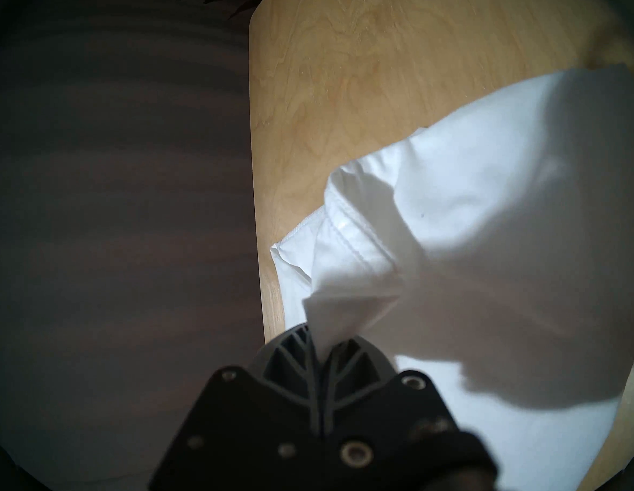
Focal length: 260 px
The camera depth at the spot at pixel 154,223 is 69.6 centimeters.
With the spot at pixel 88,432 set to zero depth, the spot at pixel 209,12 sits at 13.7 centimeters.
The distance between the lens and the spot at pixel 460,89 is 12.7 centimeters.
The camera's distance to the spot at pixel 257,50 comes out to 31.8 centimeters.
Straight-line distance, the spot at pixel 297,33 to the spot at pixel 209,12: 79.4 centimeters.
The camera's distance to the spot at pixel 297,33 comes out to 24.3 centimeters.
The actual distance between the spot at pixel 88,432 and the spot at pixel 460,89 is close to 108.7 centimeters.
